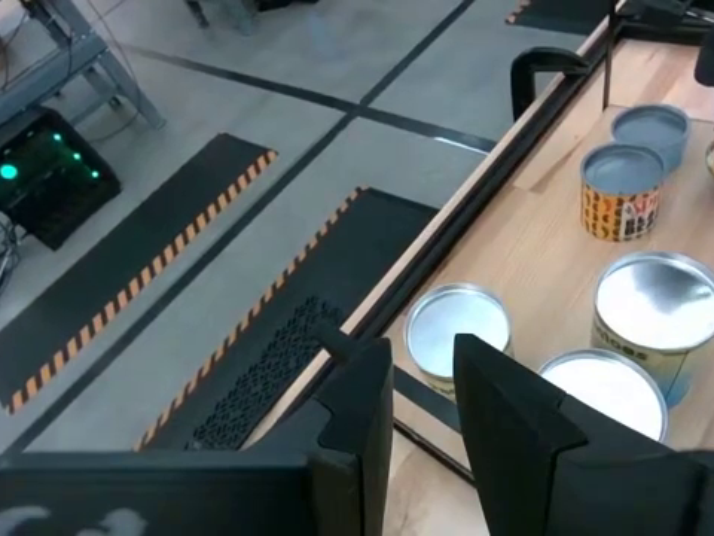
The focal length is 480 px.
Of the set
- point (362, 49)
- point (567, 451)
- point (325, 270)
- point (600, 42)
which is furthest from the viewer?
point (362, 49)

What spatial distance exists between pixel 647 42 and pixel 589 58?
0.289ft

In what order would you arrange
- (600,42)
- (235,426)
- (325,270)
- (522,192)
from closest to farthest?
(522,192) → (600,42) → (235,426) → (325,270)

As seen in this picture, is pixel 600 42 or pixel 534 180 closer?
pixel 534 180

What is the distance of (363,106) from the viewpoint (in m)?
2.251

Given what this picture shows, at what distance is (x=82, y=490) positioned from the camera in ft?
0.119

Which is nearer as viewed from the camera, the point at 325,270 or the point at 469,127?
the point at 325,270

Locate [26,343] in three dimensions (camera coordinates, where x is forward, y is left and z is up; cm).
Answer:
(204.1, 137.4, -31.3)

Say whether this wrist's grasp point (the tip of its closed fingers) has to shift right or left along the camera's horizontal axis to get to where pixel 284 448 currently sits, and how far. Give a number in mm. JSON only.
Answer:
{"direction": "left", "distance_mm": 23}

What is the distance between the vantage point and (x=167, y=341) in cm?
178.6

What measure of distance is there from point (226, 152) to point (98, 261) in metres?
0.777

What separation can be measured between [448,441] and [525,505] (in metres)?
0.337

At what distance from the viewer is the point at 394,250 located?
5.355 feet

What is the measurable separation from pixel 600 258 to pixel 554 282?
0.045 metres

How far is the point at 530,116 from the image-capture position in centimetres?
59.7

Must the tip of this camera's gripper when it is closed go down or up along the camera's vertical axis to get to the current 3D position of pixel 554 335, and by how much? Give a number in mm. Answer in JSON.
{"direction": "down", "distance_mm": 35}

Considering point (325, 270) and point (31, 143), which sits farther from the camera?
point (31, 143)

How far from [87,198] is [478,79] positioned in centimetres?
198.3

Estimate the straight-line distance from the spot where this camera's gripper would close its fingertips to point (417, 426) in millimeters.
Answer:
315

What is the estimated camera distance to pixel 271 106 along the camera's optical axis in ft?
8.327

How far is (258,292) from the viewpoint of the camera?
5.837ft

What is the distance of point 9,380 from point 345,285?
1428mm

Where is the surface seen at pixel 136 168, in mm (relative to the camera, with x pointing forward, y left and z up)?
(2616, 1176, 528)

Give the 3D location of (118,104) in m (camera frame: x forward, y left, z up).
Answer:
(3.048, 1.481, 1.013)

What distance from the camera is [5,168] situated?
7.288 ft

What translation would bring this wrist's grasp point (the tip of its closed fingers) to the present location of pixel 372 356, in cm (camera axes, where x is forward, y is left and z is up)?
(-1.7, 1.2, 0.3)

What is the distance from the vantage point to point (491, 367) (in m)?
0.086
